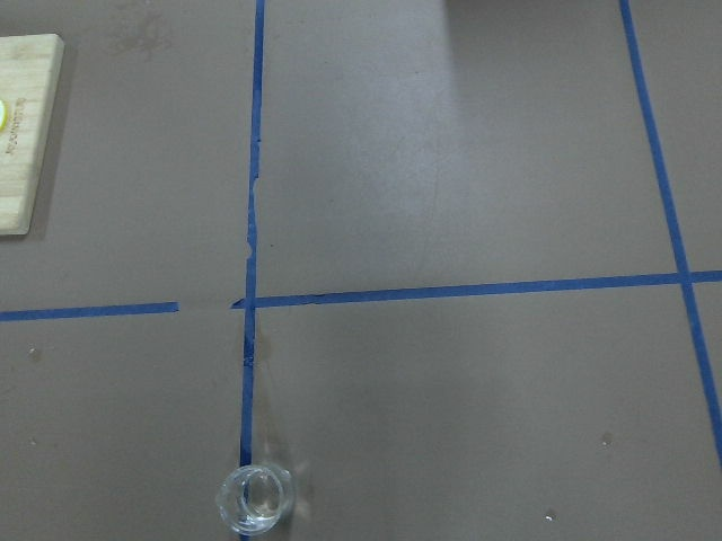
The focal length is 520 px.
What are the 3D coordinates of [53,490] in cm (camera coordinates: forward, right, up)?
(46.4, -27.6, -19.9)

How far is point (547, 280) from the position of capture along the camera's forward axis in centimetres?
48.1

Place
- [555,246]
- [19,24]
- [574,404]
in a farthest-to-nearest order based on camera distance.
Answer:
[19,24]
[555,246]
[574,404]

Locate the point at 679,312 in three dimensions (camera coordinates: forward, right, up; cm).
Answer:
(46.2, 28.2, -3.9)

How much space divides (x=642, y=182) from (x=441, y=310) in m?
0.231

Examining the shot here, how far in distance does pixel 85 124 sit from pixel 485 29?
0.449 meters

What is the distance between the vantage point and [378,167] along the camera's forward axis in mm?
528

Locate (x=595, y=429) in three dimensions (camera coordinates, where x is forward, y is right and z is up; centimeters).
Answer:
(44.1, 19.7, -13.7)

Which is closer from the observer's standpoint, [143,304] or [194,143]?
[143,304]

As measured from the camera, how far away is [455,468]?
0.442 m

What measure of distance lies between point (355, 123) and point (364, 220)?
109 mm

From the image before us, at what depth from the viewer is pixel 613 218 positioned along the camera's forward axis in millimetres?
492

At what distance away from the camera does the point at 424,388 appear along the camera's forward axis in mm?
462

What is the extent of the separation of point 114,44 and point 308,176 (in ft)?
0.955

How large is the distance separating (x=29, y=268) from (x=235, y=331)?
0.228m

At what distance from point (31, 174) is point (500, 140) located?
1.593 ft

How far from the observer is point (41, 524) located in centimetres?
45.6

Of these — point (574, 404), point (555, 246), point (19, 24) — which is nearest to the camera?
point (574, 404)

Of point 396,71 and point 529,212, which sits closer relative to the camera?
point 529,212

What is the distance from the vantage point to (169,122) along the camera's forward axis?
1.850 feet

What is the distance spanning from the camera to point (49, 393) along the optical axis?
490mm

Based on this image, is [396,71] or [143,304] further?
[396,71]

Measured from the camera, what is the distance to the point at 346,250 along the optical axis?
1.657 feet
